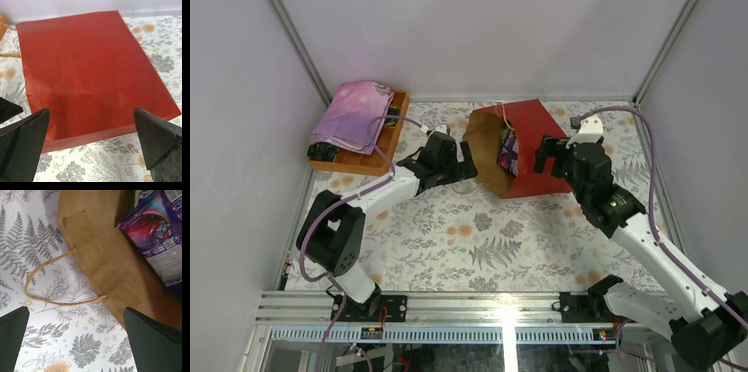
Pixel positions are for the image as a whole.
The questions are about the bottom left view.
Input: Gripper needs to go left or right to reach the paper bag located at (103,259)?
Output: right
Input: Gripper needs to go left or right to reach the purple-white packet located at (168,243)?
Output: right
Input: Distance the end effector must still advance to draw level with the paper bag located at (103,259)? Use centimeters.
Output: 9.9
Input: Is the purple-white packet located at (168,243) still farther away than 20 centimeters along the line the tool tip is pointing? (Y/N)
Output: N
